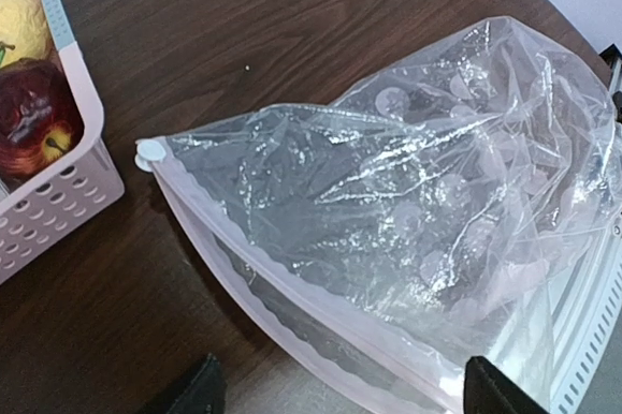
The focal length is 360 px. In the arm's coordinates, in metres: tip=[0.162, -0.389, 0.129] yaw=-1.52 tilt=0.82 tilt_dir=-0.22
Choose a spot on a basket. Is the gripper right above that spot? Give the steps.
Basket: pixel (67, 193)
Going straight down, the gripper lands at: (287, 346)
Offset right in the picture ≈ -0.124 m
Offset up in the picture ≈ 0.066 m
Picture right, in the arm's axes = (cos(yaw), sin(yaw)) = (cos(-1.52), sin(-1.52)) = (0.051, -0.999)
Picture up, in the arm's axes = (-sin(yaw), cos(yaw)) = (0.999, 0.051)
Move = offset right × picture right + offset up × picture up = -0.124 × (0.051, -0.999) + 0.066 × (0.999, 0.051) = (0.060, 0.127) m
Goal = tip + move = (0.162, -0.389) + (0.060, 0.127) = (0.222, -0.262) m
Length of the move = √(0.060² + 0.127²) = 0.140 m
Lined up (within 0.02 m)? 0.140 ≥ 0.02, so no
